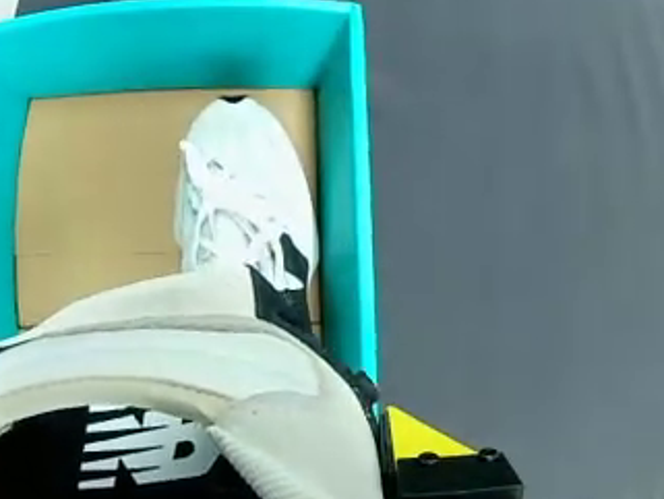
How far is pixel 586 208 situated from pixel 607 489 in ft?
1.281

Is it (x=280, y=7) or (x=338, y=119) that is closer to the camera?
(x=280, y=7)

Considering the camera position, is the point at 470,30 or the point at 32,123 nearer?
the point at 32,123

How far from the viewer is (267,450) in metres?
0.071

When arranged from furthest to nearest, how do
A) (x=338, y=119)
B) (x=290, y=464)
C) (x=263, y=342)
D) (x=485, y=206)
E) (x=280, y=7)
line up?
1. (x=485, y=206)
2. (x=338, y=119)
3. (x=280, y=7)
4. (x=263, y=342)
5. (x=290, y=464)

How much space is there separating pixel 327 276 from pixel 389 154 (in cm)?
13.2

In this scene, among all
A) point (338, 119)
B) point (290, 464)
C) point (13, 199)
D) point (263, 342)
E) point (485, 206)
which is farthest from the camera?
point (485, 206)

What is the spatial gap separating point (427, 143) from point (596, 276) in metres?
0.256

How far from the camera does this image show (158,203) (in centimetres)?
34.8

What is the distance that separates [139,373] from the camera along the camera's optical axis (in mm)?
77

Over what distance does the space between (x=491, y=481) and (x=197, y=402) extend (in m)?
0.061

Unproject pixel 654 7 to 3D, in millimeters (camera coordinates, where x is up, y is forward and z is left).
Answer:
(405, 494, -528)

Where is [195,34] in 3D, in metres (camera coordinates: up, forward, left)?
(0.145, 0.262, 0.095)

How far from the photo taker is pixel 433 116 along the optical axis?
0.401m

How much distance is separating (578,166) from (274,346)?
18.35 inches

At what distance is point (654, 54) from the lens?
1.582ft

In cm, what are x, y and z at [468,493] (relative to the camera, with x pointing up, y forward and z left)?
(-4.9, 7.4, -2.6)

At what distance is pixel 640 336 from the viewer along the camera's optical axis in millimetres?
455

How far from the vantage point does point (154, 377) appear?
77 millimetres

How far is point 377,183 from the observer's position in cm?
38.9

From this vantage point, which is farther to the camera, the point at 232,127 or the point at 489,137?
the point at 489,137

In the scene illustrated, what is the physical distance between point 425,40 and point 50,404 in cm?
43.7

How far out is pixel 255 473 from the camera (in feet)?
0.225
